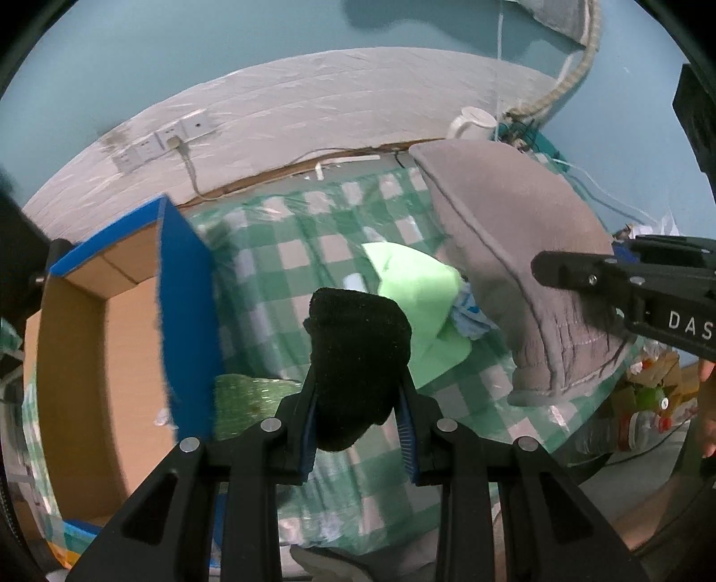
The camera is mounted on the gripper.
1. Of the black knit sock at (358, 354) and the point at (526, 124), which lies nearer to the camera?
That would be the black knit sock at (358, 354).
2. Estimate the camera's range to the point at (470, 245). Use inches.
Maybe 6.0 inches.
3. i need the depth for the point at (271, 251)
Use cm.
Estimated at 29.0 centimetres.
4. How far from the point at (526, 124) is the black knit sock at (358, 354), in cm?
roughly 127.5 centimetres
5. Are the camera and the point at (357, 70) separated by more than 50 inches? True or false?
false
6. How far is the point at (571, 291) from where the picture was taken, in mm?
Close to 112 millimetres.
